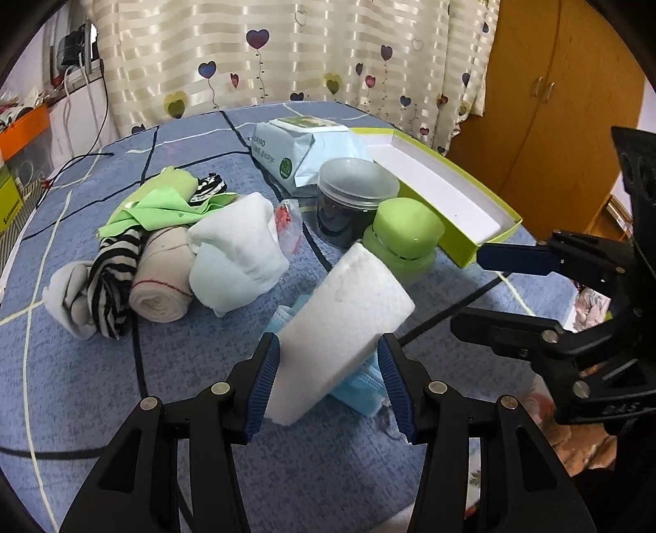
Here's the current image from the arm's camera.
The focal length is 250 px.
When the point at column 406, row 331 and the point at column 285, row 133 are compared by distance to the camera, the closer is the point at column 406, row 331.
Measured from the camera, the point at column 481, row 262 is 14.7 cm away.
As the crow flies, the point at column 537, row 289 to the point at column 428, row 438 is 27.9 cm.
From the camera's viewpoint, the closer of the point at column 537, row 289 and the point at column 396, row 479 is the point at column 396, row 479.
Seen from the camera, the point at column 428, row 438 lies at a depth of 6.2 cm.
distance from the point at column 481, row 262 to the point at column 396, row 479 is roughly 14.8 cm
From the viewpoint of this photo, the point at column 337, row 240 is 22.5 cm away.
